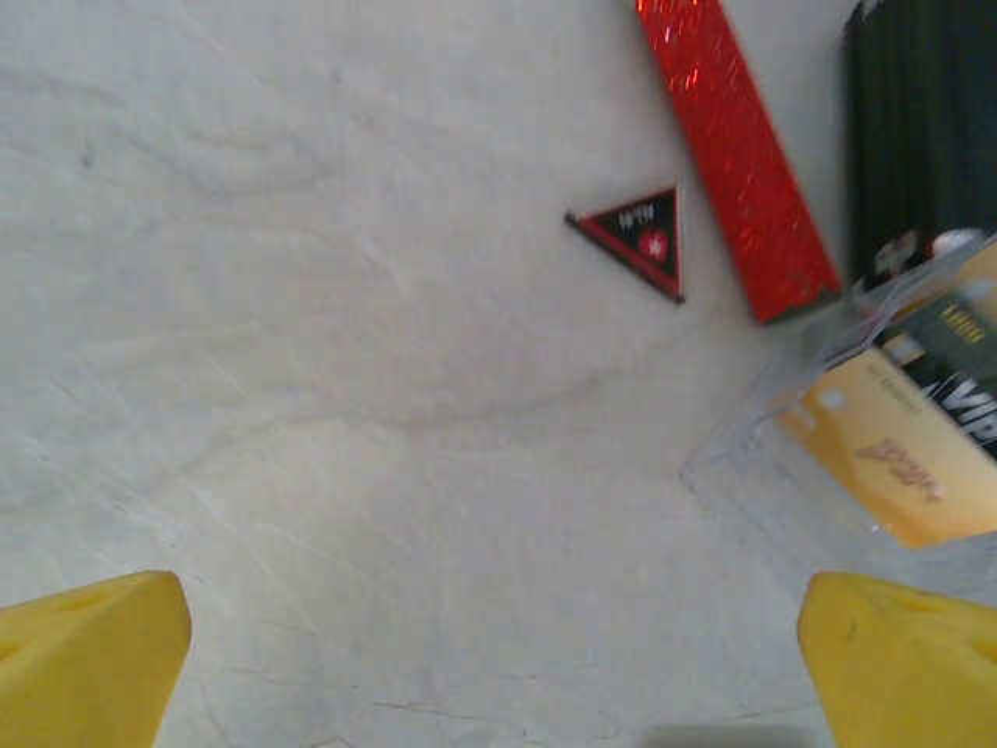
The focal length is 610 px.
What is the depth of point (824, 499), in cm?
28.3
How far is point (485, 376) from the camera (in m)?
0.266
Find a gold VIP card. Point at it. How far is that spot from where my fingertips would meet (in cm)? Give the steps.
Where the fingertips would meet: pixel (494, 607), depth ≈ 9.3 cm
Gold VIP card: pixel (877, 435), depth ≈ 23.6 cm
Ahead = object depth − fingertip depth = 23.6 − 9.3 = 14.3 cm
Right of the fingertips ≈ 15.0 cm
Down from the fingertips ≈ -1.2 cm
Straight-line distance = √(ahead² + right² + down²) = √(14.3² + 15.0² + (-1.2)²) = 20.8 cm
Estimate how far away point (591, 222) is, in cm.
29.1
